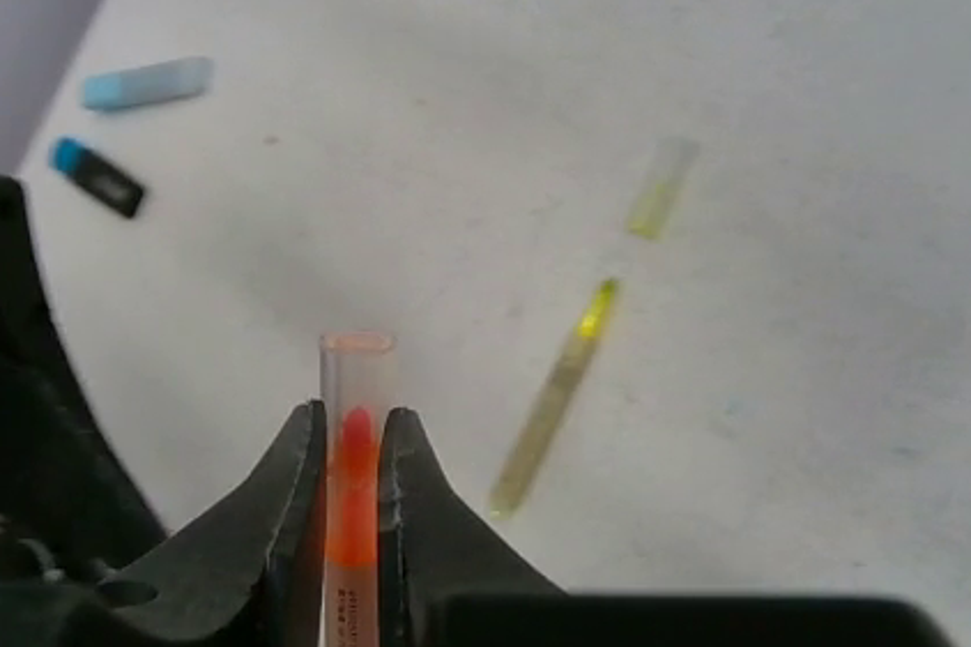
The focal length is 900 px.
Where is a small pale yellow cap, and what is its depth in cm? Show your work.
Location: (661, 189)
Endpoints: (638, 235), (684, 140)
Size in pixels = sqrt((684 - 638)**2 + (235 - 140)**2) = 106 px
Real size ~ 4.2 cm
Distance from the camera = focal length * real size / size in pixels = 900 * 4.2 / 106 = 35.7 cm
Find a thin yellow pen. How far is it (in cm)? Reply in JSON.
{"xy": [555, 422], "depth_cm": 36.6}
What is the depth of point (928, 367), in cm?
28.8
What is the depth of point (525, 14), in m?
0.421
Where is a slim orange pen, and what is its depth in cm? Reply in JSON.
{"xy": [360, 641], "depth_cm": 15.5}
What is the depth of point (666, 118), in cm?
36.5
